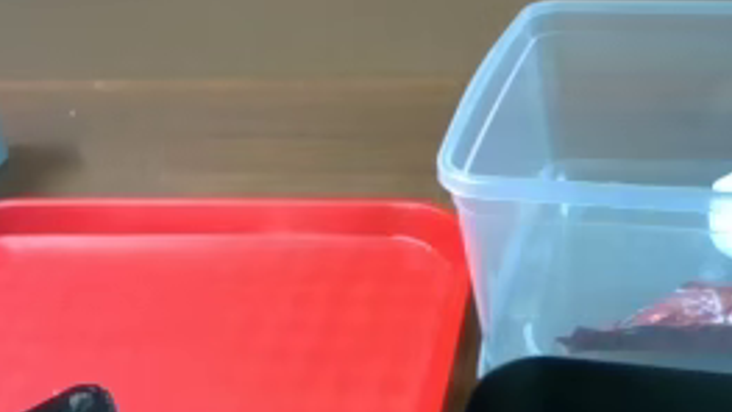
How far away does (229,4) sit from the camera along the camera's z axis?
65.5cm

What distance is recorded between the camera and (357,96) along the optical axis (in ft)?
2.051

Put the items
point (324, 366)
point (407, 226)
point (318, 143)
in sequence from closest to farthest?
1. point (324, 366)
2. point (407, 226)
3. point (318, 143)

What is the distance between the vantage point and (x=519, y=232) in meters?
0.304

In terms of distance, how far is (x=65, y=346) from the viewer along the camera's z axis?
435 millimetres

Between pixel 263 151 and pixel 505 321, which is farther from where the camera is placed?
pixel 263 151

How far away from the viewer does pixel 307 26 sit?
64.8 cm

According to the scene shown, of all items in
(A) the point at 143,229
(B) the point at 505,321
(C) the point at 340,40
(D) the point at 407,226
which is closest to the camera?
(B) the point at 505,321

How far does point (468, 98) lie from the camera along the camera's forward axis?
0.350 metres

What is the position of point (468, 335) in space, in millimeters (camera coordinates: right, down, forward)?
(45, 54, 390)

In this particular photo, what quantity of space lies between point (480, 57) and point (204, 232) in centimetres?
23.3

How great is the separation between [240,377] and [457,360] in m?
0.090

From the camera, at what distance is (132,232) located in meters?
0.505

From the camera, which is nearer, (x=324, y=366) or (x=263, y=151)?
(x=324, y=366)

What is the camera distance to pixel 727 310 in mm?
294

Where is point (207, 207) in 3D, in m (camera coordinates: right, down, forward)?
(-0.078, -0.001, 0.491)

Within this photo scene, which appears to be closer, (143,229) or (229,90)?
(143,229)

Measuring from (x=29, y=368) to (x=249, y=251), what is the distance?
0.106m

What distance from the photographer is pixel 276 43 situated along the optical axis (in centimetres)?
66.2

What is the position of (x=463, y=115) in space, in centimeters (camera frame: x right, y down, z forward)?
(3.7, -3.4, 34.0)

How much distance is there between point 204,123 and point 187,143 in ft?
0.085

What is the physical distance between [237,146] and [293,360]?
21.6 centimetres

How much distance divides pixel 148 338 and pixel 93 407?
1.115 feet
